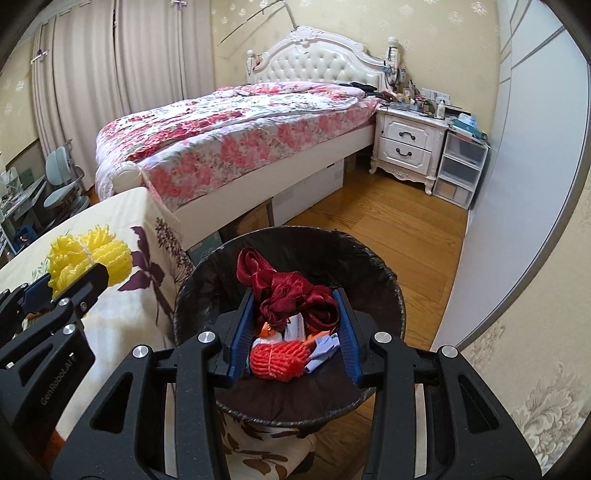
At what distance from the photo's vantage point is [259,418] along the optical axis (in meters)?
0.153

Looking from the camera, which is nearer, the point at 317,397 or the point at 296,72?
the point at 317,397

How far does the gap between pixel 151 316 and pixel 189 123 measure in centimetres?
76.4

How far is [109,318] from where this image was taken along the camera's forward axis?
0.154 metres

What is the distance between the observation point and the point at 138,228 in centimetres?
26.1

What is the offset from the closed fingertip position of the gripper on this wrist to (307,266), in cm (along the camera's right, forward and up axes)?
(1.7, 24.1, -1.0)

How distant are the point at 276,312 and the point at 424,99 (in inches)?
78.86

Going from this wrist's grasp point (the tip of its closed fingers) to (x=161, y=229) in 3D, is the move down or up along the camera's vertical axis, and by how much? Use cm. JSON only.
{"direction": "up", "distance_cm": 5.2}

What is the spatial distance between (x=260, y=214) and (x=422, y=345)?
0.925m

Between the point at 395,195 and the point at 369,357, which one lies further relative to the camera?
the point at 395,195

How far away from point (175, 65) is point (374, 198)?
2.925m

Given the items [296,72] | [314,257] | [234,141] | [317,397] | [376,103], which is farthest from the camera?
[296,72]

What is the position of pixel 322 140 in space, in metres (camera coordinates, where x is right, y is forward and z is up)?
(0.137, 1.132, 0.523)

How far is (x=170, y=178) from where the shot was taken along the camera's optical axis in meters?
0.620

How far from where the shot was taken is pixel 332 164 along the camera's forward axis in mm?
1373

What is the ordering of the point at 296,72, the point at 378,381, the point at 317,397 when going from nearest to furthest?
the point at 378,381 → the point at 317,397 → the point at 296,72

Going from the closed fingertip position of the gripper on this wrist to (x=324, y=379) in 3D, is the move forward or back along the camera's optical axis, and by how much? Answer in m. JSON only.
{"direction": "forward", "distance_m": 0.105}

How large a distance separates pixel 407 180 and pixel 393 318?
1.629 m

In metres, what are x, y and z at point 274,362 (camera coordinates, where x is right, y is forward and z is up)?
(-0.028, 0.254, -0.154)

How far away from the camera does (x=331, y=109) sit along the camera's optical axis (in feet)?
3.583

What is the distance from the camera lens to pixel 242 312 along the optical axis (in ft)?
0.311

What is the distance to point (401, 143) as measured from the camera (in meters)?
1.434

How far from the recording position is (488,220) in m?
0.675

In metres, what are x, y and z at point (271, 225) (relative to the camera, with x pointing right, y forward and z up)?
(-0.134, 1.209, 0.071)

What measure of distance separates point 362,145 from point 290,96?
62.1 centimetres

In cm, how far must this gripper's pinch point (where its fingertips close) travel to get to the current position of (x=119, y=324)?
17.3

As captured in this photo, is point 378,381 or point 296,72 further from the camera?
point 296,72
